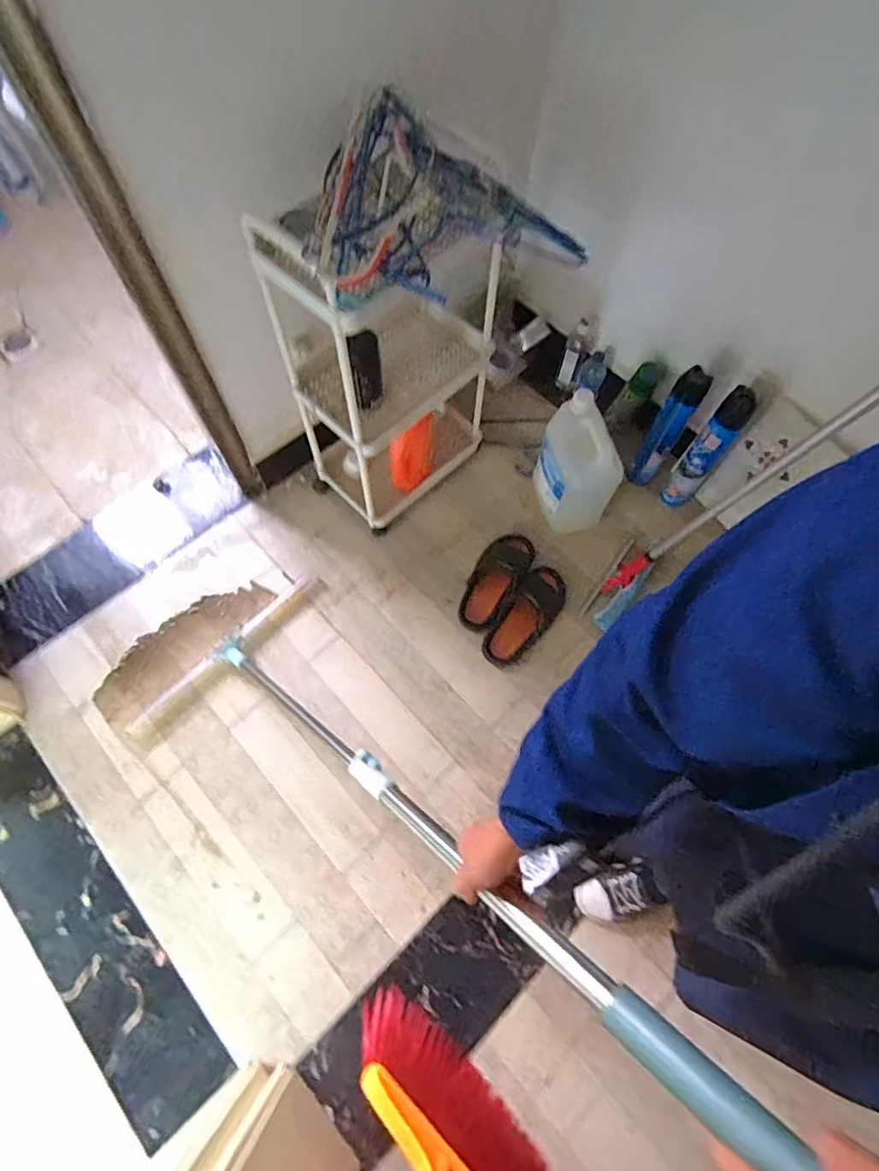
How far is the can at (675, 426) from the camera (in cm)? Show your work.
Edges: (702, 368), (633, 483)
Physical span parallel to the image plane ≈ 29.6 cm
Apparent span = √((702 − 633)² + (483 − 368)²) = 134 px
Focal length ≈ 550 px
Depth = focal length × physical span ÷ apparent span = 550 × 29.6 ÷ 134 = 121.5 cm
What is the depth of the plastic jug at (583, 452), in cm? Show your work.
Edges: (579, 388), (579, 531)
Physical span parallel to the image plane ≈ 31.2 cm
Apparent span = 531 − 388 = 143 px
Depth = focal length × physical span ÷ apparent span = 550 × 31.2 ÷ 143 = 120.0 cm
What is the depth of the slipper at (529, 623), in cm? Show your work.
Edges: (557, 572), (494, 665)
Physical span parallel to the image plane ≈ 24.2 cm
Apparent span = √((557 − 494)² + (665 − 572)²) = 112 px
Depth = focal length × physical span ÷ apparent span = 550 × 24.2 ÷ 112 = 118.8 cm
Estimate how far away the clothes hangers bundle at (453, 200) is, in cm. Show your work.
Edges: (375, 91), (584, 264)
Physical span parallel to the image plane ≈ 40.5 cm
Apparent span = √((584 − 375)² + (264 − 91)²) = 271 px
Depth = focal length × physical span ÷ apparent span = 550 × 40.5 ÷ 271 = 82.2 cm
